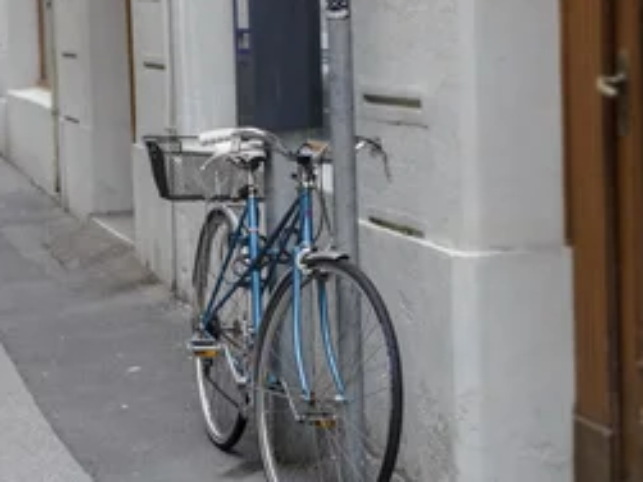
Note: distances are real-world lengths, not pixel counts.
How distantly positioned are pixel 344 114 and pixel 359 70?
0.49 meters

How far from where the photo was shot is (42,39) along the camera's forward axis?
625 inches

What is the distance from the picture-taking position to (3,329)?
9449 millimetres

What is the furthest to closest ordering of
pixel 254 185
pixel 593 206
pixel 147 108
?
1. pixel 147 108
2. pixel 254 185
3. pixel 593 206

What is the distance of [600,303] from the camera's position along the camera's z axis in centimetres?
578

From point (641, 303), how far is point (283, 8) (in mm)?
1944

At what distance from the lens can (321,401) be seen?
622 centimetres

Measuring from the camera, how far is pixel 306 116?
7100mm

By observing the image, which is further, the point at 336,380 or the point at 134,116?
the point at 134,116

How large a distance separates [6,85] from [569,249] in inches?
417

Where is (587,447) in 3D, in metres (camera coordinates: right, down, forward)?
(0.75, 0.58, 5.93)

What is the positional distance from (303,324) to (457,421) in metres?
0.60

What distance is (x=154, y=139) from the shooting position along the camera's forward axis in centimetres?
712

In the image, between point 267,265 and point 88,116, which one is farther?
point 88,116

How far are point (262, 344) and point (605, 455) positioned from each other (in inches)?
47.4

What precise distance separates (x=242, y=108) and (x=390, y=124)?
2.51ft

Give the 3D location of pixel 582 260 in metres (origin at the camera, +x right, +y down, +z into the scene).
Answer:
(0.73, 0.05, 5.87)

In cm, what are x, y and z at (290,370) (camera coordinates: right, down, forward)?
(-9, 40, 640)

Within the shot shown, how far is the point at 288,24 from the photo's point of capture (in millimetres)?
7001

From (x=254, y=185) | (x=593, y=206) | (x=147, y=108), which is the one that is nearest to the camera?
(x=593, y=206)

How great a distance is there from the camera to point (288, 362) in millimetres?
6411

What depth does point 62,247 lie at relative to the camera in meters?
11.6

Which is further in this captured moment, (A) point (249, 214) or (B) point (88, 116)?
(B) point (88, 116)
